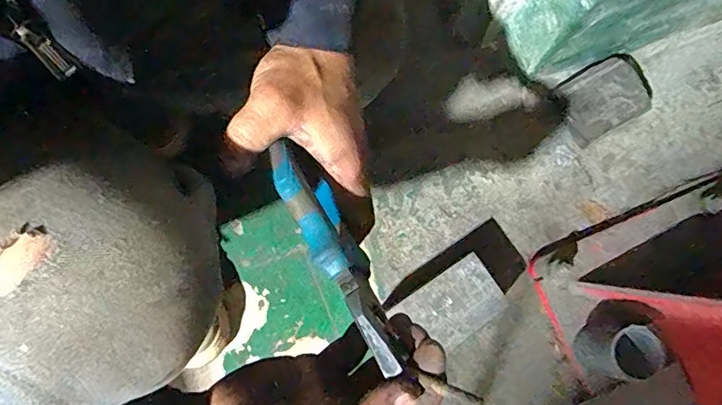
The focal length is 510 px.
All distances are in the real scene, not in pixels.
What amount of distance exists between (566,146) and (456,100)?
17.4 centimetres

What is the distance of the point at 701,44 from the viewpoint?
31.86 inches

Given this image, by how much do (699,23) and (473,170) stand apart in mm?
429

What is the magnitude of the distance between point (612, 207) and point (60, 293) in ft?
2.31

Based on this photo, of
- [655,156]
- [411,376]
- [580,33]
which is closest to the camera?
[411,376]

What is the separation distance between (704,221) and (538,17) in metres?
0.36

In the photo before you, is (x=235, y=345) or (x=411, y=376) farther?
(x=235, y=345)

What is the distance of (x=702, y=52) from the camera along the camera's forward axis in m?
0.81

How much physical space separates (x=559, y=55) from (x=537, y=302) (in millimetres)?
330

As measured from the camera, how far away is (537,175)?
2.419ft

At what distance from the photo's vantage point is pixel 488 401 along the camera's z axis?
2.181ft

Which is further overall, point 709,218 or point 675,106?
point 675,106

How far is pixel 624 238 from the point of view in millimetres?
702

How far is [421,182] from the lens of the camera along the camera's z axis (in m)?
0.72

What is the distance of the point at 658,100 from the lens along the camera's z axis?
0.79 metres

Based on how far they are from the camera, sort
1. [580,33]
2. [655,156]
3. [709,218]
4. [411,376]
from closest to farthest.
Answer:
[411,376], [580,33], [709,218], [655,156]

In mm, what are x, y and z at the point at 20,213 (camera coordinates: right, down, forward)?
(-160, 5, 239)

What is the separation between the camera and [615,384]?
0.65 meters

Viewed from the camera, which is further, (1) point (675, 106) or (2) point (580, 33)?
(1) point (675, 106)

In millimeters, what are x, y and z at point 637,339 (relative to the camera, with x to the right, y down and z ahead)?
(310, 153, 570)

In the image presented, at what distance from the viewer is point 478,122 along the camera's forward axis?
2.544ft

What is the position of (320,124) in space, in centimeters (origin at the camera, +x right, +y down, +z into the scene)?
(-2.5, -4.9, 31.7)

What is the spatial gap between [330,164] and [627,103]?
0.58 m
